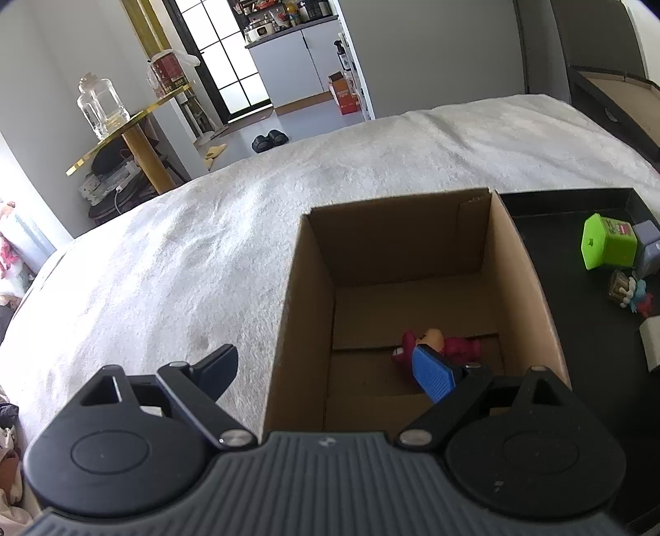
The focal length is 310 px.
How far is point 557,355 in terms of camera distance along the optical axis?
0.106 meters

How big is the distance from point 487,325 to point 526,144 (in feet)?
1.133

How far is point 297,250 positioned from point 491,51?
156.2 cm

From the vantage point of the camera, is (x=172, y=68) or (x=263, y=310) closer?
(x=263, y=310)

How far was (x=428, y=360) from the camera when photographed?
116mm

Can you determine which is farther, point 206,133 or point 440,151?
point 206,133

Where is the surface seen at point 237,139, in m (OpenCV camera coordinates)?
(-0.724, -1.108, 2.294)

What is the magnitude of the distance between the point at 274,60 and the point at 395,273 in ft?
8.190

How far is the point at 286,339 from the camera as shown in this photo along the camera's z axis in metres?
0.163

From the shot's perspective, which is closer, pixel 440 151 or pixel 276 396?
pixel 276 396

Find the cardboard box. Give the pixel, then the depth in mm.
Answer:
(413,264), 244 mm

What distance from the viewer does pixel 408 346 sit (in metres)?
0.193

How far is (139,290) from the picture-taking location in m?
0.425

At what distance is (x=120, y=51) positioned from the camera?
101.7 cm

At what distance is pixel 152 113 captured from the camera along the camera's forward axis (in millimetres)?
1243

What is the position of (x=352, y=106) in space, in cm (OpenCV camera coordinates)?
(18.1, -110.3, 179.9)

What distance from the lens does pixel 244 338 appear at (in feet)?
0.934

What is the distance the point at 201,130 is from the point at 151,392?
10.565ft
